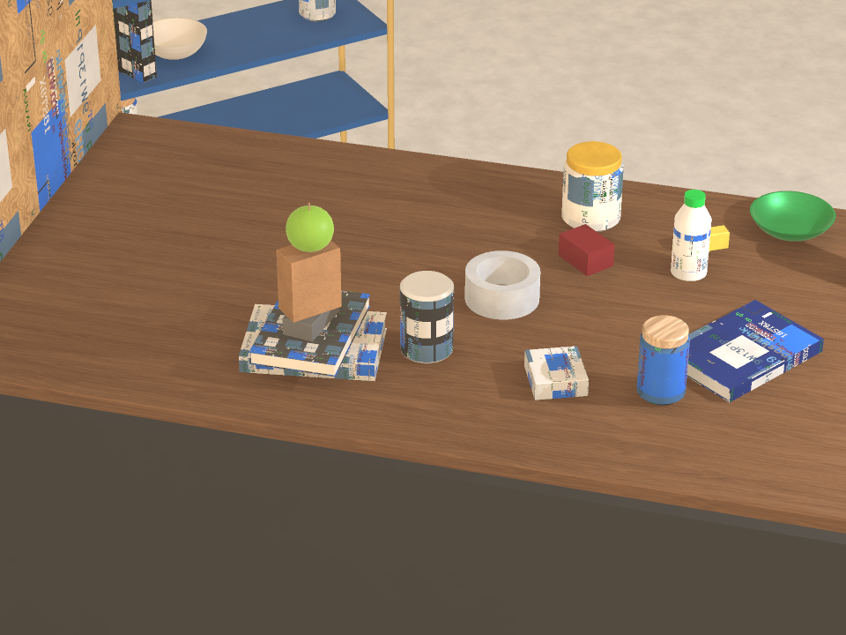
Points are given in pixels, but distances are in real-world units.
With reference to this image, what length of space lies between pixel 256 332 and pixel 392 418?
251 mm

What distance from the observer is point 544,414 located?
294.5cm

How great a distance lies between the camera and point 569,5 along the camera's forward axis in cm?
551.9

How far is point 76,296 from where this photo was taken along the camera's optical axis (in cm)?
318.0

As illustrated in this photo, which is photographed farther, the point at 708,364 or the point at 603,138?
the point at 603,138

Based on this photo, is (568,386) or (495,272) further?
(495,272)

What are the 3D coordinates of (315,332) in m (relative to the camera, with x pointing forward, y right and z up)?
(3.005, -0.146, -0.021)

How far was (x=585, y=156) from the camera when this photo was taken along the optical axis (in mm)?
3292

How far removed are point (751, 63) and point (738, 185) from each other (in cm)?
58.3

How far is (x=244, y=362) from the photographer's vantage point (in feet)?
9.890

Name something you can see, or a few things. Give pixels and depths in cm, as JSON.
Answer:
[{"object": "book", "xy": [315, 352], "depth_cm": 298.2}]

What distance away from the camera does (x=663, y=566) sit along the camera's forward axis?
103.47 inches

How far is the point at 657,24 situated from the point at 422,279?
2.573m

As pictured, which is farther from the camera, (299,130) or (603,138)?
(603,138)

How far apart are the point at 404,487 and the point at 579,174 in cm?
78.5

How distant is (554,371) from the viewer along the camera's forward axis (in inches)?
117.29

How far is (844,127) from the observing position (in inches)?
196.96

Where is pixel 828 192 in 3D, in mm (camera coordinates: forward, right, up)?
(4763, 876, 269)
